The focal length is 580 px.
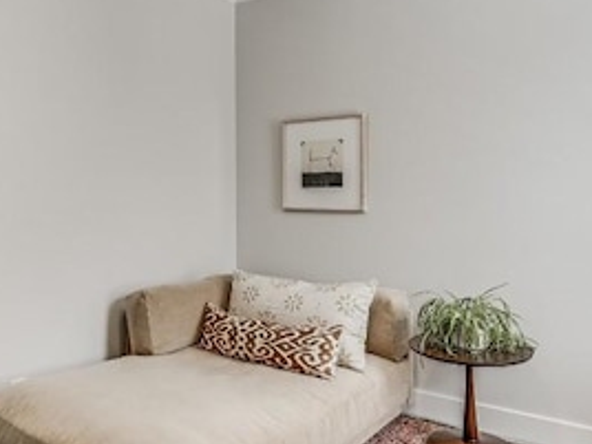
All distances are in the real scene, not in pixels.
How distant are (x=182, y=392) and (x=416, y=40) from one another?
2131mm

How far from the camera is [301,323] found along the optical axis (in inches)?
115

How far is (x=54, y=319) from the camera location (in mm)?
2694

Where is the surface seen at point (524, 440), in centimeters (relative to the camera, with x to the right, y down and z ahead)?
(108, 104, 297)

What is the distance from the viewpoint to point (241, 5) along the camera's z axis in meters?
3.76

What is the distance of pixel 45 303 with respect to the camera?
265 centimetres

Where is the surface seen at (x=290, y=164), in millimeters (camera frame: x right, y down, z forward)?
(-51, -362, 3566)

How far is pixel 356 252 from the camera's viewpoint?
11.1 feet

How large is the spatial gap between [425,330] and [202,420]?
124cm

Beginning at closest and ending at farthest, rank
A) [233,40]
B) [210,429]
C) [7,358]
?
[210,429], [7,358], [233,40]

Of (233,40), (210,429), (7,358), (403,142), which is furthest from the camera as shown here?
(233,40)

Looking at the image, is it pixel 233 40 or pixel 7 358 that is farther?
pixel 233 40

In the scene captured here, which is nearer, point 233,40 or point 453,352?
point 453,352

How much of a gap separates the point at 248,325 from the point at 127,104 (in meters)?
1.33

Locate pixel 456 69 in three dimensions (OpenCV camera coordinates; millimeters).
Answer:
(805, -792, 3030)

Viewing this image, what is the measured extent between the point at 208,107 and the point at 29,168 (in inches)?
52.9

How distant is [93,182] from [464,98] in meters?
1.93

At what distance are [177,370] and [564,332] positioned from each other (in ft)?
5.86

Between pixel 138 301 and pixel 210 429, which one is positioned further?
pixel 138 301

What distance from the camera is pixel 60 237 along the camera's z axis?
271 centimetres

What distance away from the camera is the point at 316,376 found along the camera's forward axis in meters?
2.63

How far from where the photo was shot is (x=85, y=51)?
2.79m

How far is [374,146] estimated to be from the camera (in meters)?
3.29
